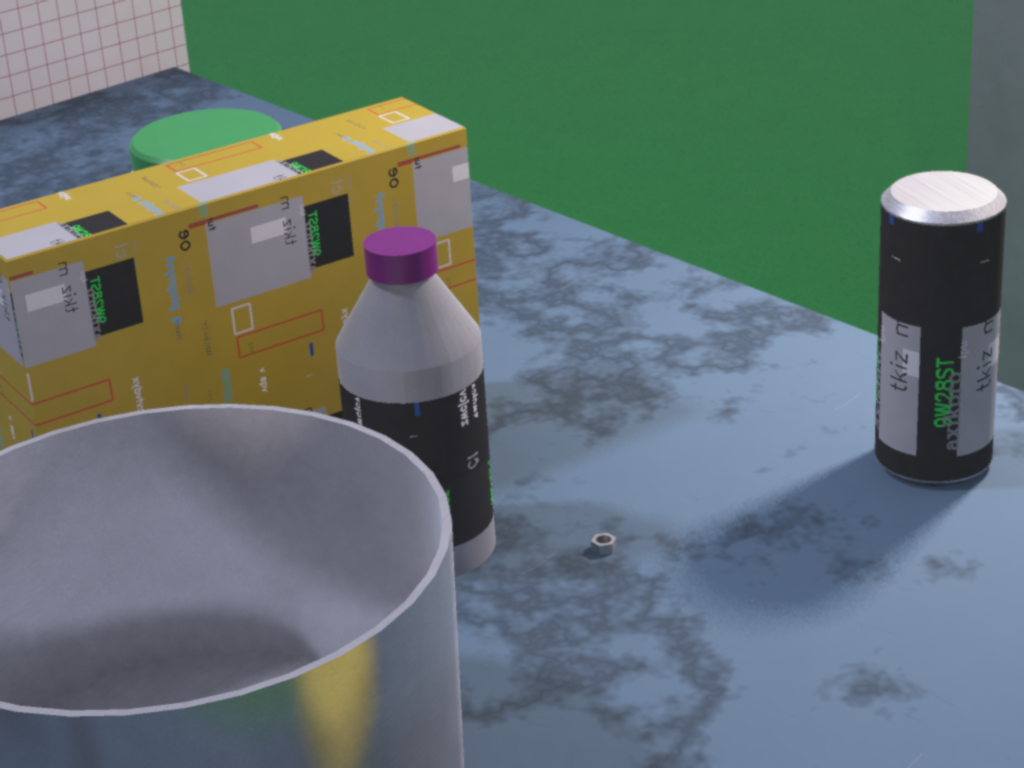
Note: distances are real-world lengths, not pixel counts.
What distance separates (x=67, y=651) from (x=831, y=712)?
0.299 metres

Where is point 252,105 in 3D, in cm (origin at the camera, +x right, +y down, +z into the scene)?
(-17.8, -19.2, 145.8)

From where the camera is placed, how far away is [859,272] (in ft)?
9.091

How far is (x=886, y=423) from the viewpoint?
0.951 metres

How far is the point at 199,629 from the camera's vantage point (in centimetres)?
85.5

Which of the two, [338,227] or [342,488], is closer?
[342,488]

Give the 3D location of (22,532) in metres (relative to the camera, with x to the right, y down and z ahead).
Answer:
(-0.186, 0.056, 0.805)

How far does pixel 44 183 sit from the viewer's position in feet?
4.427

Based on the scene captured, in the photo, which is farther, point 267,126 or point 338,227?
point 267,126

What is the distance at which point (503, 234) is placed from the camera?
1.235m

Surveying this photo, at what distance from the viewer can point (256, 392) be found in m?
0.941

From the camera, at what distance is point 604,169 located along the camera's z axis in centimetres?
314.2

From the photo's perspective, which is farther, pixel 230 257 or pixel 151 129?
pixel 151 129

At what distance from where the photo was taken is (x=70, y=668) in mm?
839

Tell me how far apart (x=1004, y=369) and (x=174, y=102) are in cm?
115.6

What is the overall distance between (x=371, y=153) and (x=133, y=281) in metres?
0.122

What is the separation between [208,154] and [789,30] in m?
2.839
